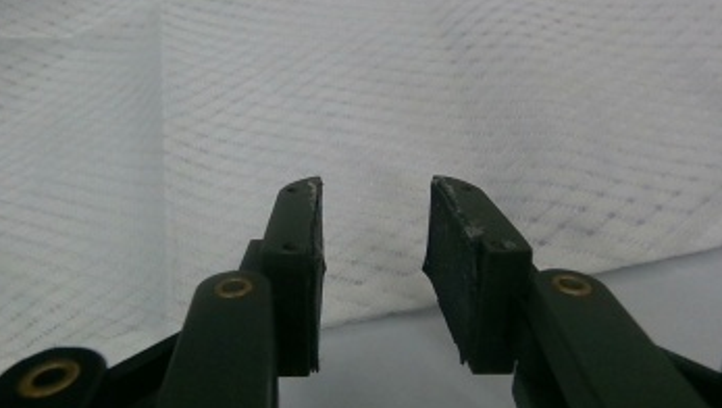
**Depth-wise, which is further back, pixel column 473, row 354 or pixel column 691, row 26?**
pixel column 691, row 26

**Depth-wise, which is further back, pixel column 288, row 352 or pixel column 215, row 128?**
pixel column 215, row 128

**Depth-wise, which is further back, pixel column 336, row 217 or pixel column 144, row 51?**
pixel column 144, row 51

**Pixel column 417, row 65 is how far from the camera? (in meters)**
0.169 metres

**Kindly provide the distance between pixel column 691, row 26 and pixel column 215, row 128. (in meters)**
0.173 metres

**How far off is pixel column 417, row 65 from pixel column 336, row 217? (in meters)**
0.066 metres

